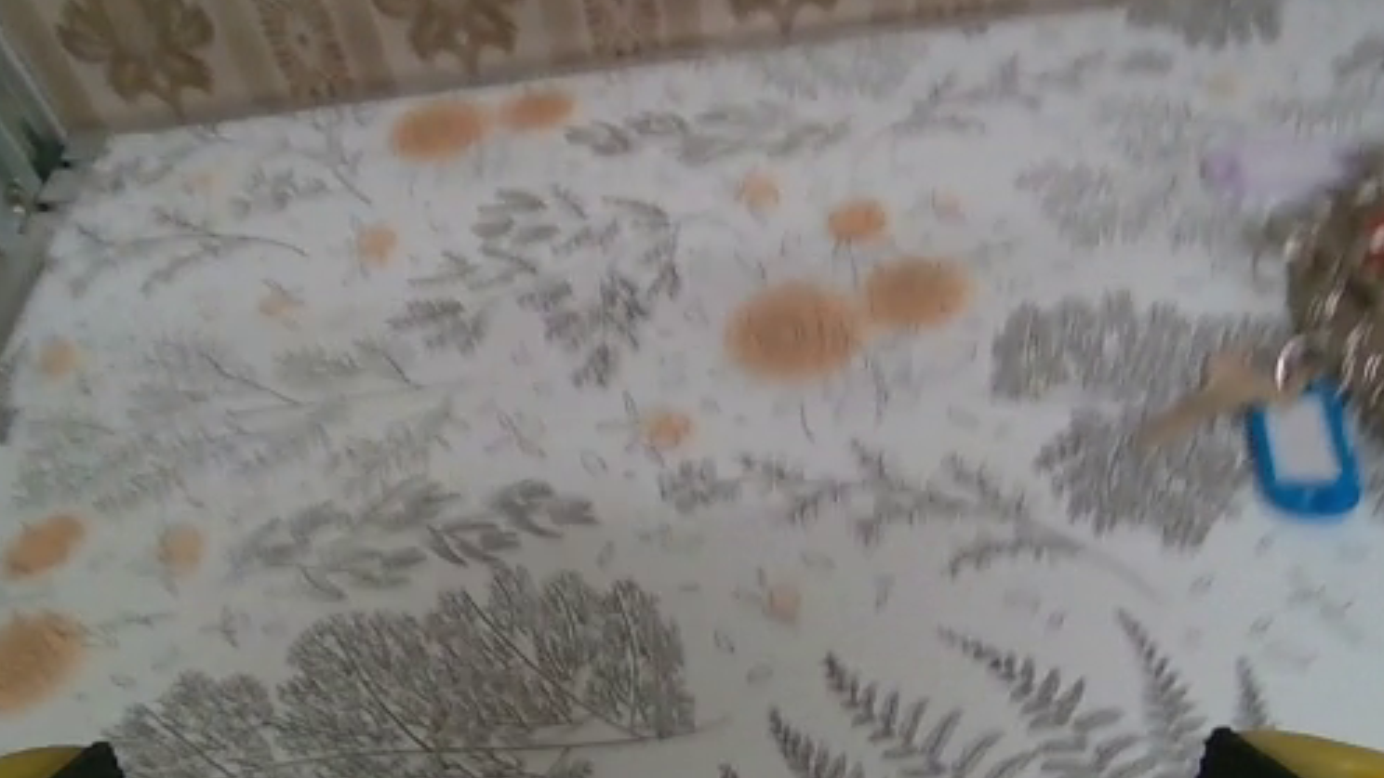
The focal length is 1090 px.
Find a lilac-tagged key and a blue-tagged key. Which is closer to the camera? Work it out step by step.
Lilac-tagged key: at (1270, 174), depth ≈ 35.7 cm
Blue-tagged key: at (1301, 447), depth ≈ 28.8 cm
Depths: 28.8 < 35.7
Closer to the camera: blue-tagged key
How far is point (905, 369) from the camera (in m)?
0.33
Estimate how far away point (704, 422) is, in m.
0.32
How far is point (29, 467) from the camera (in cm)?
34.9
